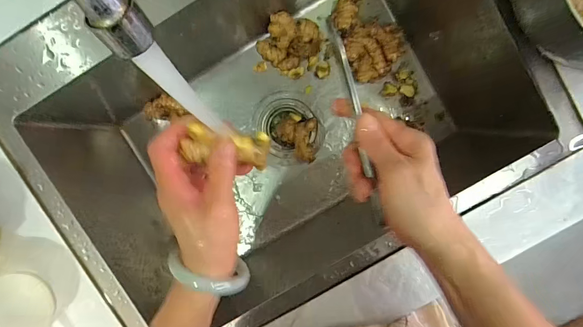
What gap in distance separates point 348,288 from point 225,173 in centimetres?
23.1

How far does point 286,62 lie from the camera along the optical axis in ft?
1.817

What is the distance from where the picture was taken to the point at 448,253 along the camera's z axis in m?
0.229

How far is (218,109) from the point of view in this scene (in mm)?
578

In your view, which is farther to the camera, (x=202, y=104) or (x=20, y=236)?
(x=202, y=104)

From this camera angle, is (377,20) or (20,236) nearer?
(20,236)

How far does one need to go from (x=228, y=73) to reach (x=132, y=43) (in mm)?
447

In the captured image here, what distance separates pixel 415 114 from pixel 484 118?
0.112 metres

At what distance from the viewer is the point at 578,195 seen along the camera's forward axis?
0.373 m

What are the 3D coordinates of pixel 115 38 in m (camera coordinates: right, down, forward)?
(-0.077, -0.055, 0.137)

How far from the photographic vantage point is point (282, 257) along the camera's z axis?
0.600m

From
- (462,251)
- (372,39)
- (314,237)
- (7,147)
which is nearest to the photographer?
(462,251)

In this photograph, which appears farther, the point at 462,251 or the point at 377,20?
the point at 377,20

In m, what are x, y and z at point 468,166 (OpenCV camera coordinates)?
(0.310, 0.006, 0.549)

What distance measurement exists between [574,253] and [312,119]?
149.0 cm

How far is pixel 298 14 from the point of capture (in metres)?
0.561

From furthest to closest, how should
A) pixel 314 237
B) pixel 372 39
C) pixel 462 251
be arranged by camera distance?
pixel 314 237, pixel 372 39, pixel 462 251

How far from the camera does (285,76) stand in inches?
22.38

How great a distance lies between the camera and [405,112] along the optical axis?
0.573m

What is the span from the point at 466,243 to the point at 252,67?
0.459 metres

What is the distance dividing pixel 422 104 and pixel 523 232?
27.6 centimetres

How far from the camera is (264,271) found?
59.9 cm

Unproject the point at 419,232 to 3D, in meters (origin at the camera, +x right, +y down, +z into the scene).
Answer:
(0.095, 0.052, 0.233)
